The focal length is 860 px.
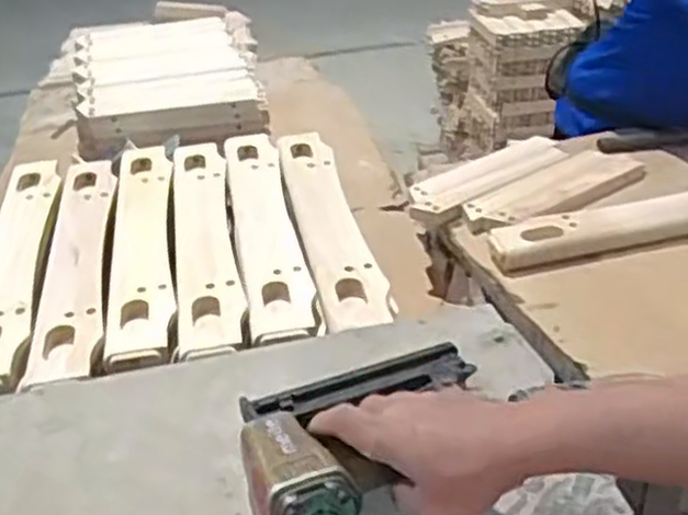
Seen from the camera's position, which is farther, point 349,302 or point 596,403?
point 349,302

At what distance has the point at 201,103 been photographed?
1.347 meters

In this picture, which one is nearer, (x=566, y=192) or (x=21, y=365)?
(x=21, y=365)

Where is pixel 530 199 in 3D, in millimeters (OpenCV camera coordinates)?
(264, -81, 1213)

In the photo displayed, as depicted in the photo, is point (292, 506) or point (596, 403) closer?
point (596, 403)

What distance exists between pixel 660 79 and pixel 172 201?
30.24 inches

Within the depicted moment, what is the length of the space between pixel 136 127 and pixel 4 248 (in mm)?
391

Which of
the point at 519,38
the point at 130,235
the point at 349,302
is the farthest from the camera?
the point at 519,38

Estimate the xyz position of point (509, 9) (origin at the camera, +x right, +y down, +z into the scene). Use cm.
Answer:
(45.6, -68.3, 236.0)

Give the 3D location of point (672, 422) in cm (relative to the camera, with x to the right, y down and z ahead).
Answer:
(17.9, 9.0, 46.9)

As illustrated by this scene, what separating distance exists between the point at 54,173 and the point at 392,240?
515 millimetres

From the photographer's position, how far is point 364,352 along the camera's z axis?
30.82 inches

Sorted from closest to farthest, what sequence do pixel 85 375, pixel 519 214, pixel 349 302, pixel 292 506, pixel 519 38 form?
pixel 292 506 < pixel 85 375 < pixel 349 302 < pixel 519 214 < pixel 519 38

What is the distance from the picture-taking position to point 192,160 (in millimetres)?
1195

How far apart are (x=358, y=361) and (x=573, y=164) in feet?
2.155

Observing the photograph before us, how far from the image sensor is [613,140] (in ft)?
4.519

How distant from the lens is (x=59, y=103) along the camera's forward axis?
6.193 feet

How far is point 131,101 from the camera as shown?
1376 millimetres

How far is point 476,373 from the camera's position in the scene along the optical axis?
0.736 metres

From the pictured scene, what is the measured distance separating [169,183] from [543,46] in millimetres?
1423

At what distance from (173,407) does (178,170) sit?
1.700 ft

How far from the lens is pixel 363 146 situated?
1.680 meters

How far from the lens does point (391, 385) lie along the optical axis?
0.703 m
